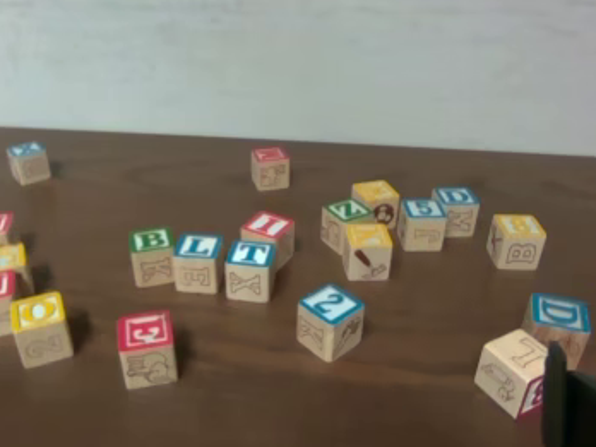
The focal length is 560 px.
If the robot picked up the block at (146, 331), it would carry it to the yellow-faced cube at (518, 237) by moving it to the right in the frame.
In this shot, the vertical image direction of the block at (146, 331) with respect to the yellow-faced cube at (518, 237) is down.
